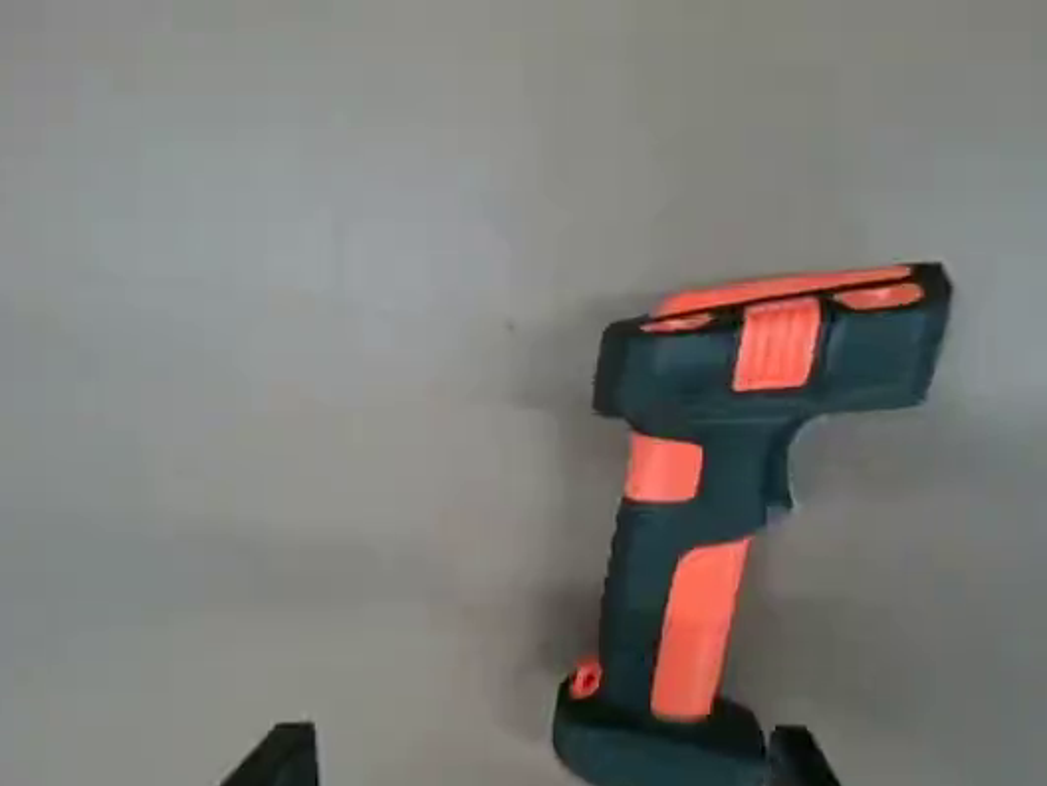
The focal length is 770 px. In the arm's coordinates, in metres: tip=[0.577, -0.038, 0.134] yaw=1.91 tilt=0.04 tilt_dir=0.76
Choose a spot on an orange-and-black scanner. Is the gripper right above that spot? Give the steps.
Orange-and-black scanner: at (714, 378)
Spot straight below the gripper: (566, 571)
Gap right in the image ≈ 0.044 m
Gap up in the image ≈ 0.070 m
Image right, in the arm's axes = (cos(yaw), sin(yaw)) = (cos(1.91), sin(1.91)) = (-0.333, 0.943)
Image up, in the arm's axes = (-sin(yaw), cos(yaw)) = (-0.943, -0.333)
Move = gap right × image right + gap up × image up = 0.044 × (-0.333, 0.943) + 0.070 × (-0.943, -0.333) = (-0.081, 0.018) m
Goal = tip + move = (0.577, -0.038) + (-0.081, 0.018) = (0.496, -0.020) m
Distance to move = √((-0.081)² + 0.018²) = 0.083 m
Lined up (within 0.02 m)? 0.083 ≥ 0.02, so no
